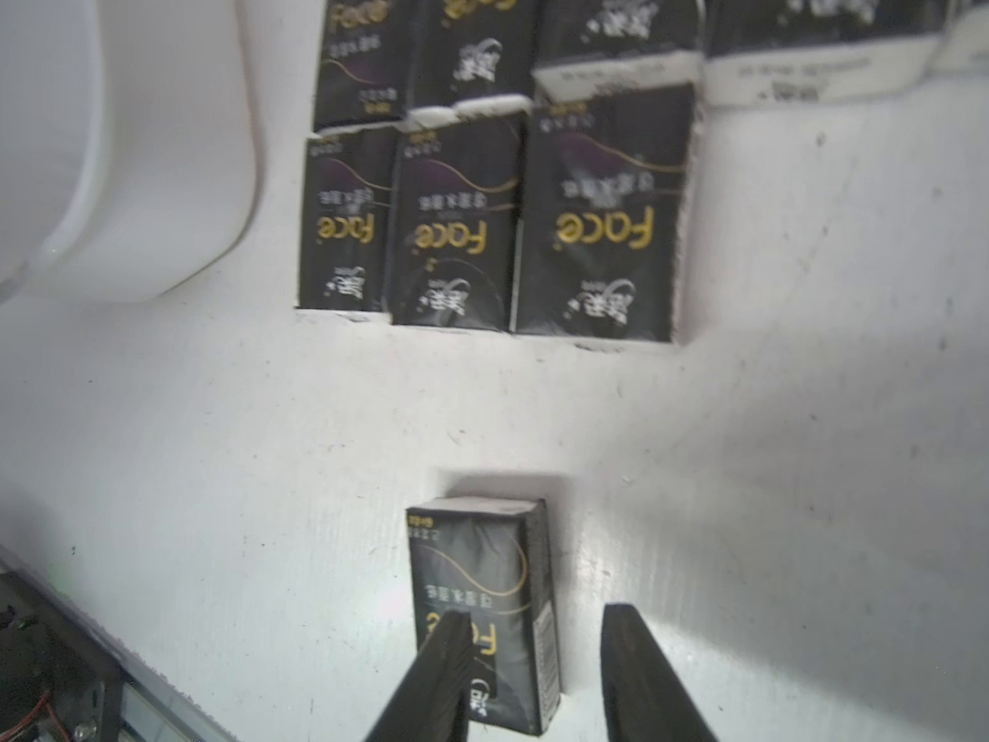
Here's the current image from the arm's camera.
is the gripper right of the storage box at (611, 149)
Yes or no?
No.
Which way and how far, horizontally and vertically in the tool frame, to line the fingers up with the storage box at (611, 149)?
It's 2.4 cm right and 8.7 cm up in the gripper's frame.
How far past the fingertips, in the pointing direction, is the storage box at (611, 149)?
6.0 cm from the fingertips.
